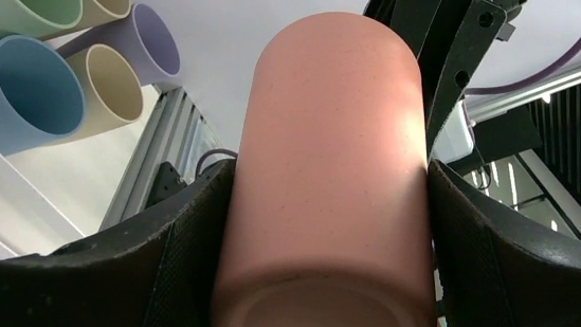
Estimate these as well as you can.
sideways alignment to the cup near (35,89): 23cm left
remaining gripper advance to the cup near (35,89): 14cm
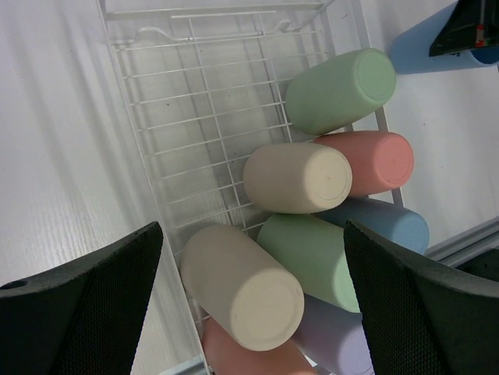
sideways alignment to the blue cup near (409,51): 22cm right
remaining gripper advance to the blue cup near (409,51): 33cm
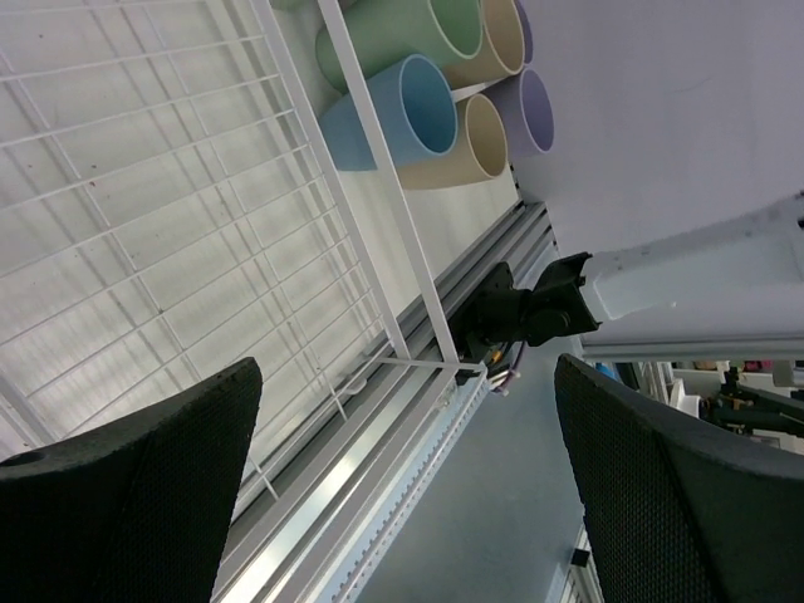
remaining gripper advance to the green cup near (390,30): 32cm
